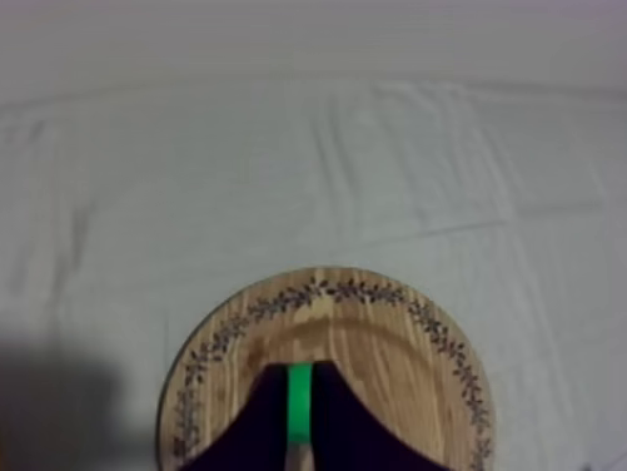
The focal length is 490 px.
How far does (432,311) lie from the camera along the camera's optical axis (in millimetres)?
473

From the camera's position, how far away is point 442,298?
48.9 cm

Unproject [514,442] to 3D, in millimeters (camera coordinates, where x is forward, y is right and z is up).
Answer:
(440, 212, -214)

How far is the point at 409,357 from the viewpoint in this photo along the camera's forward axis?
1.476ft

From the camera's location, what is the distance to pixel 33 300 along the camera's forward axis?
1.303 ft

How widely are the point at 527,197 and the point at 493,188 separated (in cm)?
5.2

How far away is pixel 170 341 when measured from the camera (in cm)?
42.0

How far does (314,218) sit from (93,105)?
0.280 metres

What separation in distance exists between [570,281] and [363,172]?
0.291 meters

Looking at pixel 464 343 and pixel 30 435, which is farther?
pixel 464 343

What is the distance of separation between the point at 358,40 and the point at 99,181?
13.05 inches

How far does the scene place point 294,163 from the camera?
51.9 cm

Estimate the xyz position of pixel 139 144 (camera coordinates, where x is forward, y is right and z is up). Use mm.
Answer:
(488, -185, 97)

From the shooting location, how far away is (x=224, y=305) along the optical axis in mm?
435

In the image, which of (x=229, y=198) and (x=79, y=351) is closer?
(x=79, y=351)

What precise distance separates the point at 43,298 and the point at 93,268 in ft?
0.190

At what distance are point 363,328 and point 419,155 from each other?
226mm

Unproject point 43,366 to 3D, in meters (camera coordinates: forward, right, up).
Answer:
(0.376, -0.243, -0.118)

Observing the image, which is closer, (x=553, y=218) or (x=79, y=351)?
(x=79, y=351)

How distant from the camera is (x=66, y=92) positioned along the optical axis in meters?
0.479

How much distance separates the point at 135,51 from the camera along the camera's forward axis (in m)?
0.463

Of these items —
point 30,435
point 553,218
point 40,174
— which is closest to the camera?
point 30,435

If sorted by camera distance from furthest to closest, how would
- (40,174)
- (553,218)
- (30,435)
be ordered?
(553,218) → (40,174) → (30,435)
